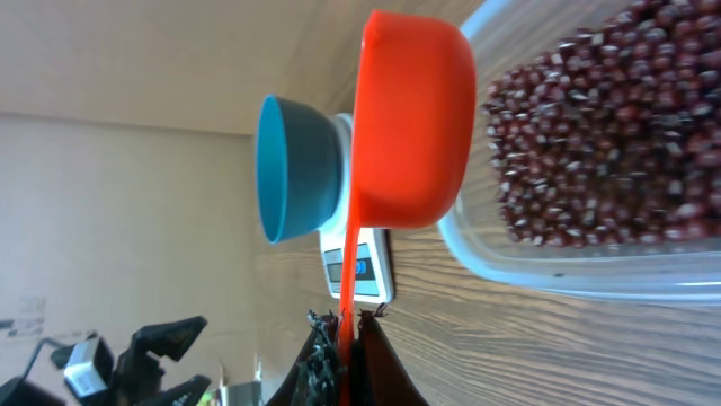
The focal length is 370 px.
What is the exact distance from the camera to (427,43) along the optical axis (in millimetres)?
91

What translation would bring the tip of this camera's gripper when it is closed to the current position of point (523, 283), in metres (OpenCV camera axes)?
(0.063, -0.004, 0.043)

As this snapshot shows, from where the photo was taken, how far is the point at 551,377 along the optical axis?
0.683 feet

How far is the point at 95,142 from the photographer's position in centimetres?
98.4

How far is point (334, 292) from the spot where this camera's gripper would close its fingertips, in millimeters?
396

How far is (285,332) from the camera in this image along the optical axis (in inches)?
31.13

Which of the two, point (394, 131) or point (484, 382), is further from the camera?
point (484, 382)

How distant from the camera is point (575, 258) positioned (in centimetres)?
15.4

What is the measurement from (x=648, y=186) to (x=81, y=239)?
118.2cm

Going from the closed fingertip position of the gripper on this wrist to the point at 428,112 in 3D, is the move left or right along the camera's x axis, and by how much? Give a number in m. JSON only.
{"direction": "right", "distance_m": 0.018}

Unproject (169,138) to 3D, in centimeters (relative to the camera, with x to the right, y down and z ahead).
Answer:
(-55.2, -18.5, 106.9)

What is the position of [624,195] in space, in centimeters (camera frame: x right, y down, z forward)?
(10.3, -0.2, 14.0)

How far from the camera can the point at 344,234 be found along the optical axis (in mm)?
418

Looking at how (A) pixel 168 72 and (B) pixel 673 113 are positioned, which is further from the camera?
(A) pixel 168 72

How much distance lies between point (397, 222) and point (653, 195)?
10.3cm

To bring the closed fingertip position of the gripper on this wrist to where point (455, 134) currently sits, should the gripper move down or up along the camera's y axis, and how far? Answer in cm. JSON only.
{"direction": "up", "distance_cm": 5.2}

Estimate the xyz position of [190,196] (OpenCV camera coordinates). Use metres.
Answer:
(-0.500, -0.013, 1.095)

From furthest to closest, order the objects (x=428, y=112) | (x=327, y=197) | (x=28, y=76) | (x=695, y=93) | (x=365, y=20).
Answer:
(x=28, y=76) → (x=365, y=20) → (x=327, y=197) → (x=695, y=93) → (x=428, y=112)

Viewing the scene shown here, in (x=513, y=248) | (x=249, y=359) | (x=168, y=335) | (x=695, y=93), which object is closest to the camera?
(x=695, y=93)

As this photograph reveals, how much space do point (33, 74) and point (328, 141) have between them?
731 mm

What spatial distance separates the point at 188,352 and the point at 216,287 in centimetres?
19.6

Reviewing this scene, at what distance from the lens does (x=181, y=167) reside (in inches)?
42.71

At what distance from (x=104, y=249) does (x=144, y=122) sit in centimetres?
36.2

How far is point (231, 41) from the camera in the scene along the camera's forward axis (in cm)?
64.8

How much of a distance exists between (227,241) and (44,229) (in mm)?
452

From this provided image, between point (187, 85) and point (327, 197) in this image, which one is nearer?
point (327, 197)

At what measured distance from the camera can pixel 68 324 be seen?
0.938 meters
